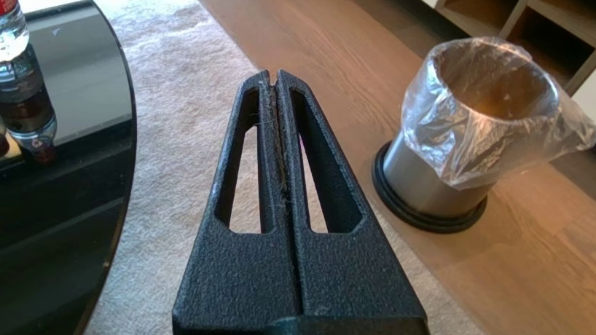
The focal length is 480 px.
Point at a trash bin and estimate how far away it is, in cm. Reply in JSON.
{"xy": [476, 135], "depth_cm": 68.9}
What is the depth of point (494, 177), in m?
0.716
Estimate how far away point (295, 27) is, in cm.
134.1
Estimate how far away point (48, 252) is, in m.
0.373
